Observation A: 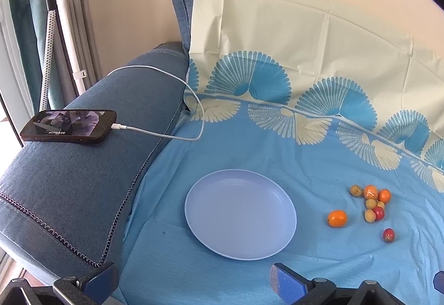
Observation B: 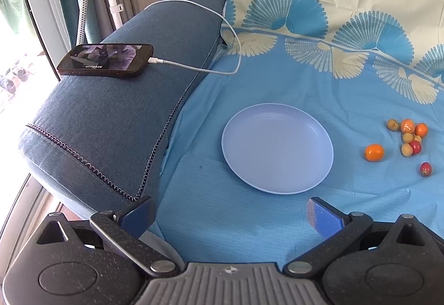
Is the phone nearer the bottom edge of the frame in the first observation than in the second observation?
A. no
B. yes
B.
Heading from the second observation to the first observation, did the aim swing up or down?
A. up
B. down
A.
